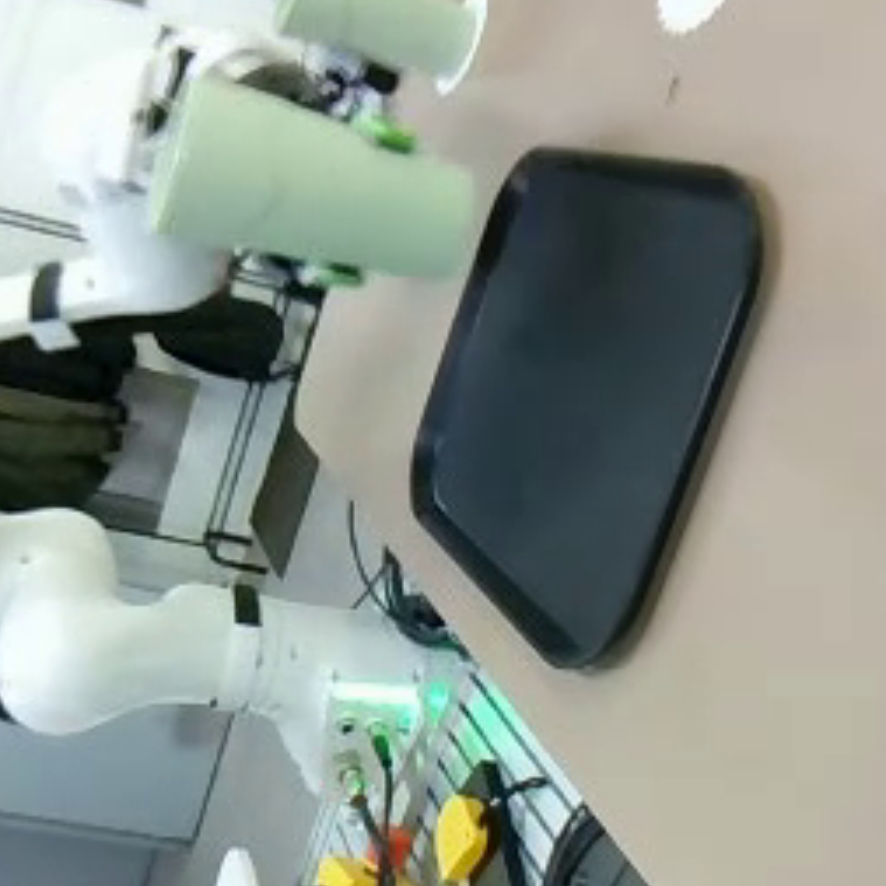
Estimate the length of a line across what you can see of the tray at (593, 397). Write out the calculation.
Physical size ≈ 26.6 cm
Edges: (501, 614), (661, 162)
Size in the image = √((661 − 501)² + (614 − 162)²) = 479 px
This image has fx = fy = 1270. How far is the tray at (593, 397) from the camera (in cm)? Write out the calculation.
Depth = focal length × physical size ÷ size in the image = 1270 × 26.6 ÷ 479 = 70.5 cm
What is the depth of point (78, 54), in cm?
395.4
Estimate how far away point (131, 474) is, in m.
4.634
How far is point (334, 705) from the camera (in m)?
1.138
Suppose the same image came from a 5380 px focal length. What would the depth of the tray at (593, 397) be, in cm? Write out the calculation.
Depth = focal length × physical size ÷ size in the image = 5380 × 26.6 ÷ 479 = 298.8 cm
